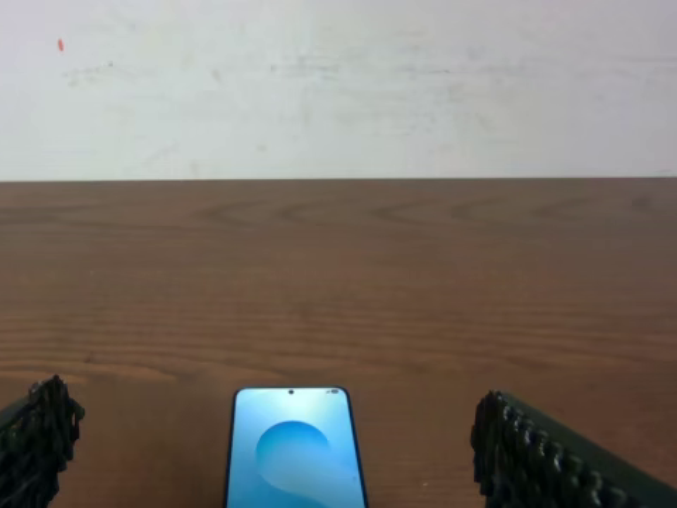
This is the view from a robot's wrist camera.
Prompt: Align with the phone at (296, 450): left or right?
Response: Right

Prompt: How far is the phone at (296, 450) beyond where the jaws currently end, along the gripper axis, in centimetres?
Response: Roughly 11.6cm

